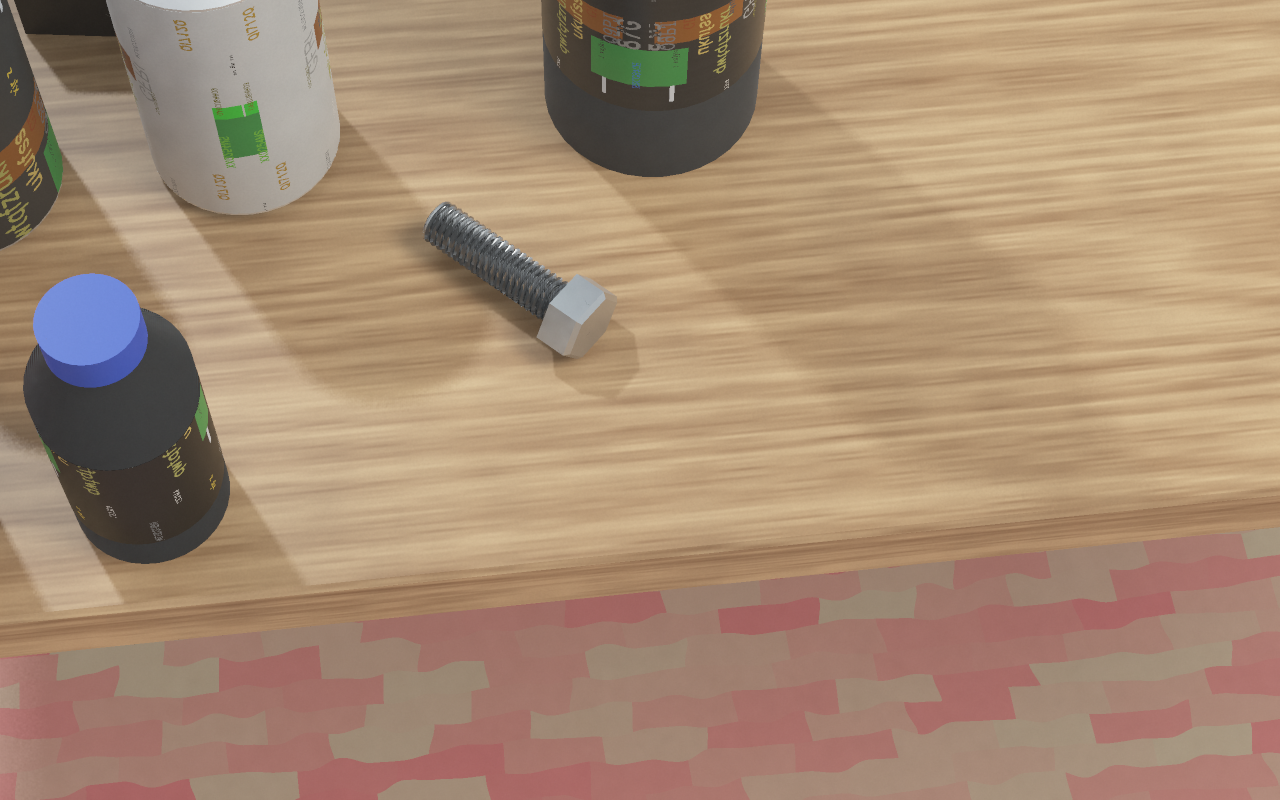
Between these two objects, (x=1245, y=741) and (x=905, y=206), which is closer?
(x=905, y=206)

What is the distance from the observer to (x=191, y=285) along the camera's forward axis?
809 millimetres

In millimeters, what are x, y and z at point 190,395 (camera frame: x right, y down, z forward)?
(-132, -1, 701)

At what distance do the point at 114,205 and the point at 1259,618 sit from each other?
1020mm

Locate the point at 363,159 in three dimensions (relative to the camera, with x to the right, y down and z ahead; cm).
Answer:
(-9.7, -8.4, 83.4)

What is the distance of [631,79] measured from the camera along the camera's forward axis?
0.783 meters

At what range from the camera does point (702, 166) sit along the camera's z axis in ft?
2.739

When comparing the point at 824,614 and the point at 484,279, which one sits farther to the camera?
the point at 824,614

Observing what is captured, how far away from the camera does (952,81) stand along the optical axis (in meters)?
0.854

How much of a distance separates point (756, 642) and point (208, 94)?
913mm

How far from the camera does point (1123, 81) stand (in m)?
0.855

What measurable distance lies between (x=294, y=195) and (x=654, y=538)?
0.578ft

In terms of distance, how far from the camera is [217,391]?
790 mm

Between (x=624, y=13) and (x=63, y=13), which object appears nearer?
(x=624, y=13)

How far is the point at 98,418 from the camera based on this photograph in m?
0.685

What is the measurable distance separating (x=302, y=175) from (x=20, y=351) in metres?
0.111

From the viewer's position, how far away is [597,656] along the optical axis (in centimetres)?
159.8
